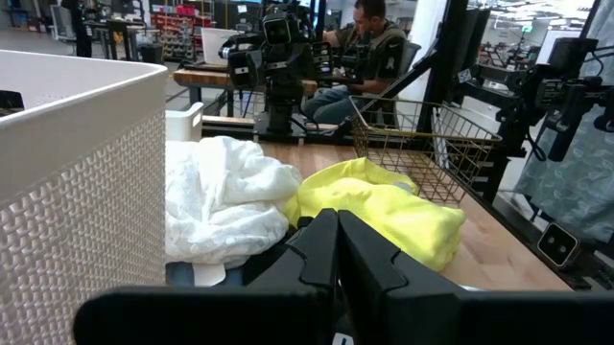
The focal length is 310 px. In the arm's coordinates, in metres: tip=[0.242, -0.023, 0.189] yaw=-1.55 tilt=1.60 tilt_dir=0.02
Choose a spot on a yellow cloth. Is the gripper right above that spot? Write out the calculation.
Yellow cloth: at (352, 187)
Where the gripper would land: below the image
Error right in the image ≈ 0.056 m
Error up in the image ≈ 0.291 m
Image right, in the arm's axes = (cos(yaw), sin(yaw)) = (cos(-1.55), sin(-1.55)) = (0.021, -1.000)
Image up, in the arm's axes = (-sin(yaw), cos(yaw)) = (1.000, 0.021)
Move = error right · image right + error up · image up = 0.056 · (0.021, -1.000) + 0.291 · (1.000, 0.021) = (0.292, -0.050) m
Goal = tip + move = (0.242, -0.023) + (0.292, -0.050) = (0.534, -0.073) m
Distance to move = √(0.292² + (-0.050)²) = 0.296 m
Lined up (within 0.02 m)? 0.296 ≥ 0.02, so no
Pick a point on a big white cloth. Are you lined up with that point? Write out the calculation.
Big white cloth: at (228, 183)
Where the gripper would land: below the image
Error right in the image ≈ -0.103 m
Error up in the image ≈ 0.265 m
Image right, in the arm's axes = (cos(yaw), sin(yaw)) = (cos(-1.55), sin(-1.55)) = (0.021, -1.000)
Image up, in the arm's axes = (-sin(yaw), cos(yaw)) = (1.000, 0.021)
Move = error right · image right + error up · image up = -0.103 · (0.021, -1.000) + 0.265 · (1.000, 0.021) = (0.263, 0.109) m
Goal = tip + move = (0.242, -0.023) + (0.263, 0.109) = (0.505, 0.086) m
Distance to move = √(0.263² + 0.109²) = 0.285 m
Lined up (within 0.02 m)? 0.285 ≥ 0.02, so no
